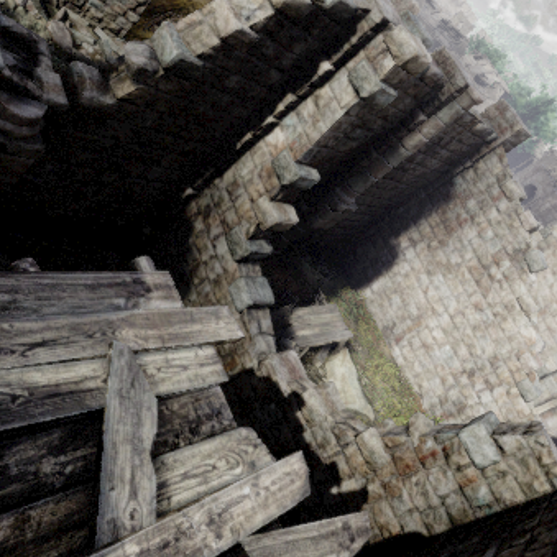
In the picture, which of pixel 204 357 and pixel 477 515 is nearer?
pixel 204 357

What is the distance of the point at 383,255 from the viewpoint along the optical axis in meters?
19.8

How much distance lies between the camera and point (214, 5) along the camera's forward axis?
889cm

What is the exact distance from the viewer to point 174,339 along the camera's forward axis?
4.72 meters

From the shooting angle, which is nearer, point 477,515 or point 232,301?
point 477,515

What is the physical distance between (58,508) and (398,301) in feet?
55.9

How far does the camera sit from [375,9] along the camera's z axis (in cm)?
941

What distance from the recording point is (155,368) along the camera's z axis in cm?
438

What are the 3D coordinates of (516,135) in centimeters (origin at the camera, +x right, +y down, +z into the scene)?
(813, -488, 1663)

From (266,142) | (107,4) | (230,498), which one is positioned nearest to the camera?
(230,498)

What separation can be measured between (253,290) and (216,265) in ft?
3.71

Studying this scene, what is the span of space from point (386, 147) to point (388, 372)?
8074mm

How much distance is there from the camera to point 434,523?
29.7ft

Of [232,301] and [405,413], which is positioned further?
[405,413]

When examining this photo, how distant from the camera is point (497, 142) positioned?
659 inches

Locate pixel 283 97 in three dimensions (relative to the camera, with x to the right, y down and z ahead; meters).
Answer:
(0.15, -3.75, 10.75)

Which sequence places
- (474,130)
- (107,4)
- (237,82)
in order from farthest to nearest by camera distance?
(107,4), (474,130), (237,82)

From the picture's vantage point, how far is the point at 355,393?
15.9 m

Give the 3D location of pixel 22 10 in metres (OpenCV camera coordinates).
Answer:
(-7.17, -7.72, 15.95)

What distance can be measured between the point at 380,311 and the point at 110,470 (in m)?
17.0

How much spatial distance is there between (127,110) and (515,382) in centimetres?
1420

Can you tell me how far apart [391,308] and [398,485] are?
1067 cm

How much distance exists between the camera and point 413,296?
19.0 m
